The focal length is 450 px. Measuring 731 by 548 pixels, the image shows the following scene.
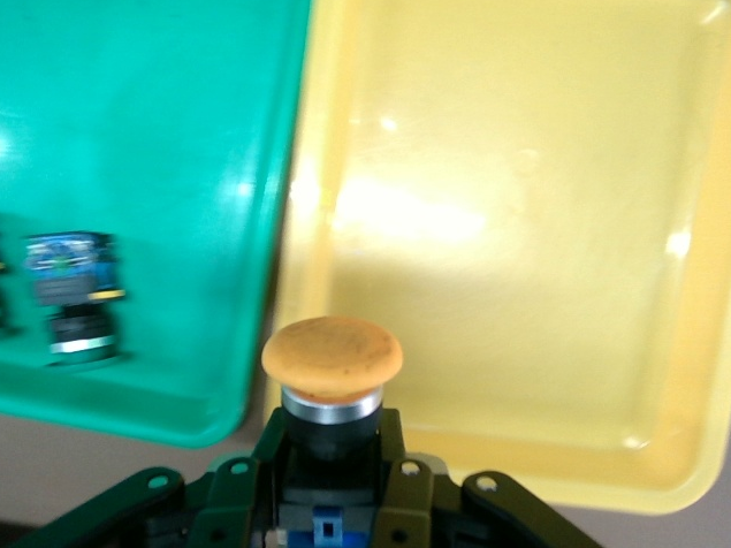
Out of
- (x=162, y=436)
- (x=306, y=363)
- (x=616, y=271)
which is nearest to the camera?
(x=306, y=363)

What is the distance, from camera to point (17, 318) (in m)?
0.272

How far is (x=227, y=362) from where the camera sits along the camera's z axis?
10.45 inches

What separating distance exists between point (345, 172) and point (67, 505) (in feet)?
0.898

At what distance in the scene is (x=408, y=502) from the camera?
103mm

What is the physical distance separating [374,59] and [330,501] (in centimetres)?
23.7

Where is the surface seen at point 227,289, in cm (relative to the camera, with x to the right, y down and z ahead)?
(-8.4, 0.9, 27.1)

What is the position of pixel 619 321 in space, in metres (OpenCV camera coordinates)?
(0.160, 0.030, 0.277)

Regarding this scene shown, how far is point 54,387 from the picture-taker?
265 mm

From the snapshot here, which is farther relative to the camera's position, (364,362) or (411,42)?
(411,42)

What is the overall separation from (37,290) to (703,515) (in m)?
0.428

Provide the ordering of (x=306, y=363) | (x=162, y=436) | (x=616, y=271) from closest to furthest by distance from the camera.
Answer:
(x=306, y=363) → (x=162, y=436) → (x=616, y=271)

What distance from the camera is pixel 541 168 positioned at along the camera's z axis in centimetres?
26.9

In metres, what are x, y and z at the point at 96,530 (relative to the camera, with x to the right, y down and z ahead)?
(-0.057, 0.054, 0.094)

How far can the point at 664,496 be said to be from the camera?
0.260 metres

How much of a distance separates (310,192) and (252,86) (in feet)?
0.260

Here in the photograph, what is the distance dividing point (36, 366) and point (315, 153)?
0.711ft

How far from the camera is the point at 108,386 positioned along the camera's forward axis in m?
0.271

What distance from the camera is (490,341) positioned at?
0.276 m

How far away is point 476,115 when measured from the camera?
266 mm

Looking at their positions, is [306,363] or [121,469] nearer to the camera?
[306,363]

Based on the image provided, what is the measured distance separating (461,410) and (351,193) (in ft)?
0.494

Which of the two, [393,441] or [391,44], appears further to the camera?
[391,44]
